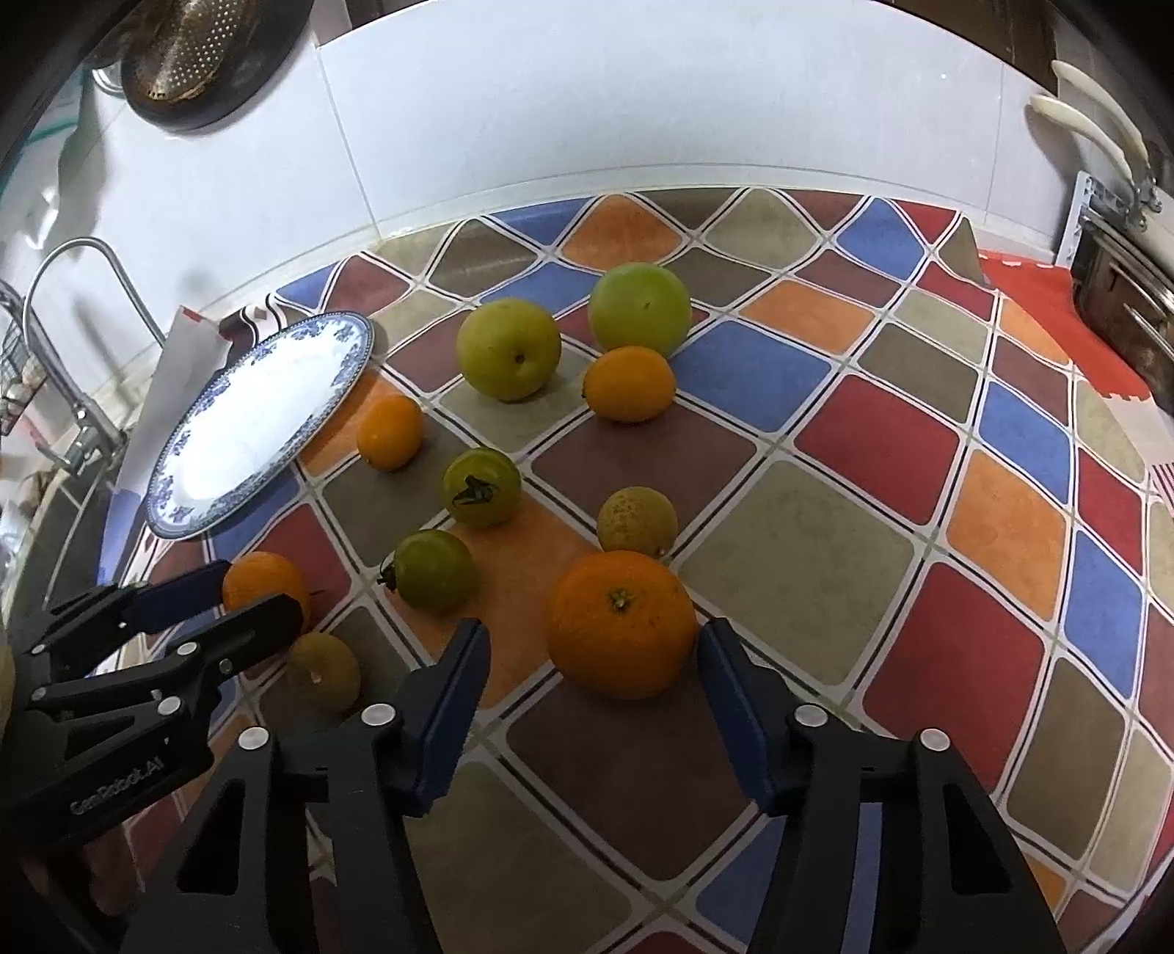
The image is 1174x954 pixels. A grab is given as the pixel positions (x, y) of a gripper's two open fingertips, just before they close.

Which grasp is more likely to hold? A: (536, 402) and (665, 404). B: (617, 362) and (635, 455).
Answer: B

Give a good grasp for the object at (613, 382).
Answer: [[572, 443], [677, 367]]

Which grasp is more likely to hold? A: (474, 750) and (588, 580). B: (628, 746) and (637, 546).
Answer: B

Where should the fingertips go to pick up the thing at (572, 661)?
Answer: [[517, 660], [726, 615]]

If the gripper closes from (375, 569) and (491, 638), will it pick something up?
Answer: Yes

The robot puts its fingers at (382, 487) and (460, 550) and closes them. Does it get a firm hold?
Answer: No

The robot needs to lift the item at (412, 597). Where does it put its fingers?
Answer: [[376, 543], [519, 636]]

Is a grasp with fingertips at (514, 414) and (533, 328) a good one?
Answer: Yes

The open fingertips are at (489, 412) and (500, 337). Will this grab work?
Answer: Yes

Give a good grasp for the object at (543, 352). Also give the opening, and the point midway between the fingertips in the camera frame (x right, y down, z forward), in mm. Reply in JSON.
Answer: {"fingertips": [[448, 373], [586, 363]], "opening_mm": 70, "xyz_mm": [-38, -65, 204]}

